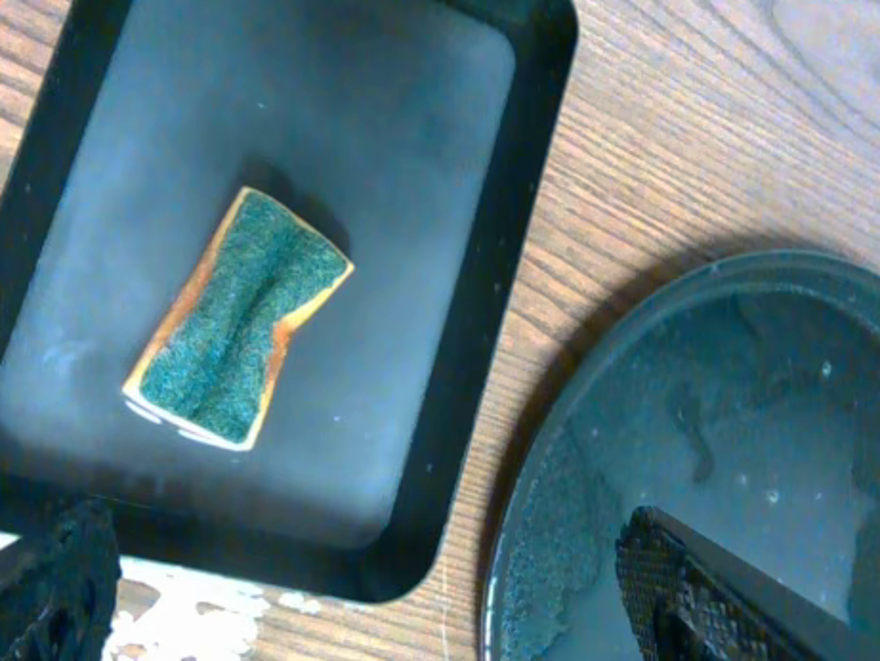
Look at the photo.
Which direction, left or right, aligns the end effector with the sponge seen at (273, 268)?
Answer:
left
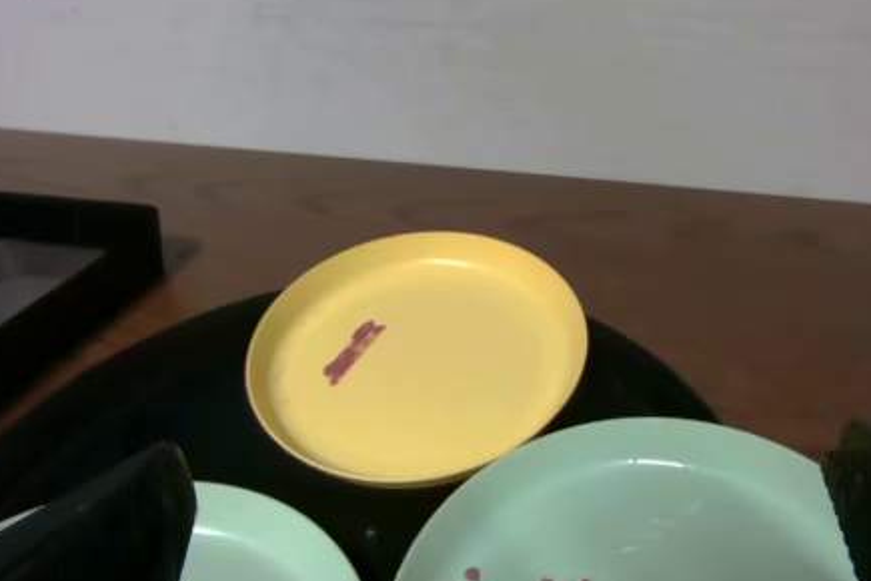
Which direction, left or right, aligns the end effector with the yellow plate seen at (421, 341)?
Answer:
left
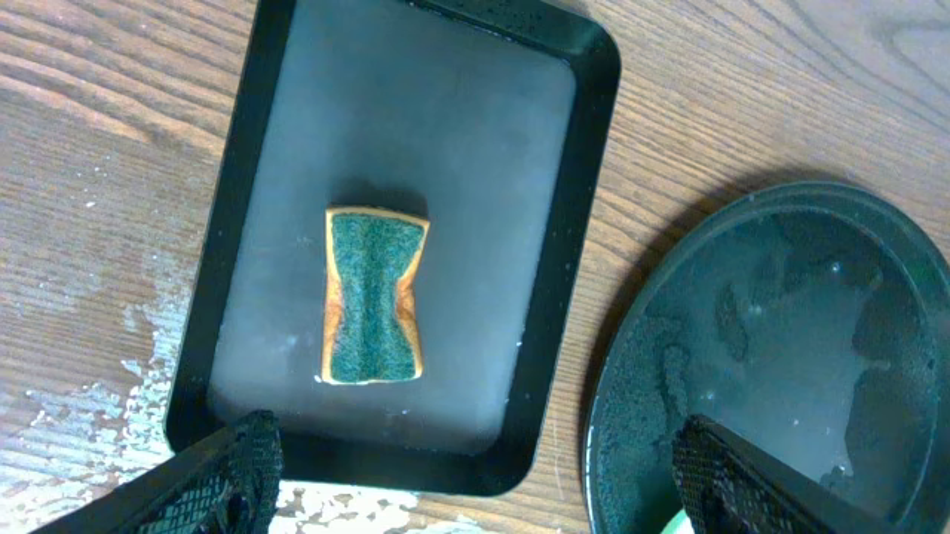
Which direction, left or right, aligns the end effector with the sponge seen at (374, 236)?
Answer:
left
